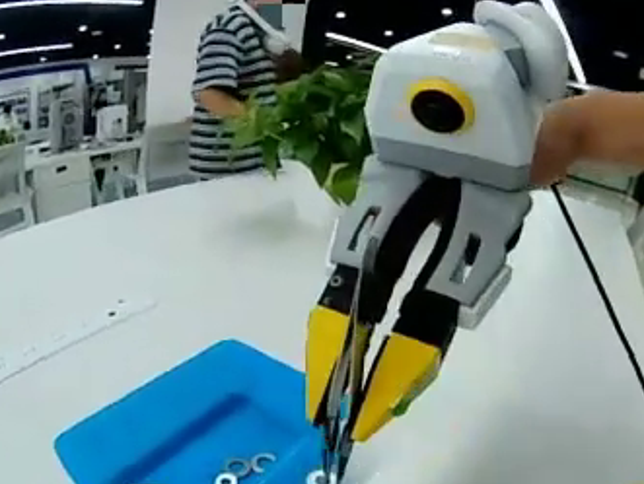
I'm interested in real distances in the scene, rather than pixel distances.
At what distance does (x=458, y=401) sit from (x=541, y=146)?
0.749ft

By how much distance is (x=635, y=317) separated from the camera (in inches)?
19.03

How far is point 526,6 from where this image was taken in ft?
0.474

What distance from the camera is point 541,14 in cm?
14.1

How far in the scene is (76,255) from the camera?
2.086ft

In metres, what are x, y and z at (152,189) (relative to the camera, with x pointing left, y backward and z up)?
(1.201, -2.730, 0.401)

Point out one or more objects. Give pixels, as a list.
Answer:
- washer (318, 477)

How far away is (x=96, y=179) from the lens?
7.798ft

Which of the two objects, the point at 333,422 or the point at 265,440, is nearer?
the point at 333,422

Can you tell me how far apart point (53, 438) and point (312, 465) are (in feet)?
0.716

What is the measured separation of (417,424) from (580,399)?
173mm

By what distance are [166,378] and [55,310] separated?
302 millimetres

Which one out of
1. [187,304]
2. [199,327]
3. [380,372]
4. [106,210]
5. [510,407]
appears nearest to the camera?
[380,372]

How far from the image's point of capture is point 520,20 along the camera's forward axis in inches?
5.60

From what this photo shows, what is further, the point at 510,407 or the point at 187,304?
the point at 187,304

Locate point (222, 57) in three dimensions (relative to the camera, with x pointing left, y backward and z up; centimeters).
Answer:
(33.1, -119.5, 59.2)

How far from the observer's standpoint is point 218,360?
1.001 ft

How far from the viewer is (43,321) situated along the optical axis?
1.383 ft
